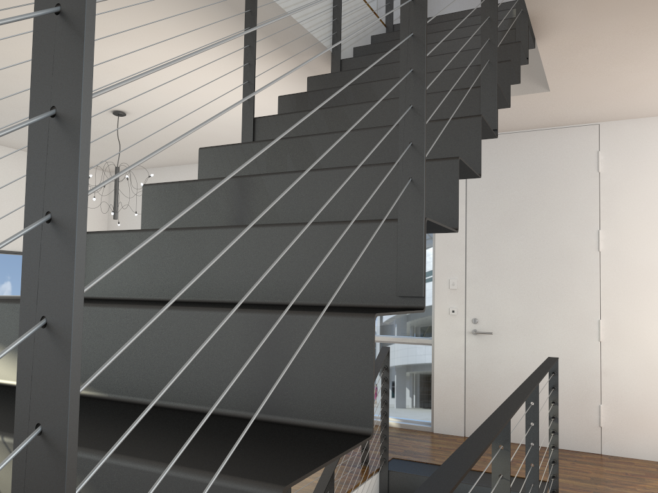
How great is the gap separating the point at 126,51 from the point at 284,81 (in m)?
0.84

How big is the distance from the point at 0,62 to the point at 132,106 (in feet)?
2.70

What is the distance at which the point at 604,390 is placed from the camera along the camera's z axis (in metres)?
3.73

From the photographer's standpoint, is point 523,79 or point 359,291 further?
point 523,79

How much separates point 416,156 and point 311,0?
1877 mm

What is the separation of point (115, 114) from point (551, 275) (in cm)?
314

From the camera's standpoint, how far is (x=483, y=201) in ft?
13.6

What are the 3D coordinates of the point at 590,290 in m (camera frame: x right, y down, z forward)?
(1.74, 0.19, 3.79)

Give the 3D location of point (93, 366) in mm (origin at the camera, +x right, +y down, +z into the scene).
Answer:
(-423, 190, 1023)

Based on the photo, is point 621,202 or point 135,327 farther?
point 621,202

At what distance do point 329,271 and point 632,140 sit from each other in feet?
11.2

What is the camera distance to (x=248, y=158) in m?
1.79

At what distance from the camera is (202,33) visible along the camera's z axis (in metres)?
2.61

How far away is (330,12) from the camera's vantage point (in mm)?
2777

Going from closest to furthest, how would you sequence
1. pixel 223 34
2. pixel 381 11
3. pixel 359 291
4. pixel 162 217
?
pixel 359 291 → pixel 162 217 → pixel 223 34 → pixel 381 11

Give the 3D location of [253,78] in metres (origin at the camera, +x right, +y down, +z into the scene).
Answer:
(-0.28, -0.67, 2.09)

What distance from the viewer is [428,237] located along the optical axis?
438cm

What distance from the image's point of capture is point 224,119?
155 inches

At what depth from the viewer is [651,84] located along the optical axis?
123 inches

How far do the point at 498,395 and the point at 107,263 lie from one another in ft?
10.8

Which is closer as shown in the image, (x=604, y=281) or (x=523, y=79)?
(x=523, y=79)

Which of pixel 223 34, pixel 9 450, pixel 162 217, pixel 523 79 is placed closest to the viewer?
pixel 9 450

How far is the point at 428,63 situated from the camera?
91.4 inches
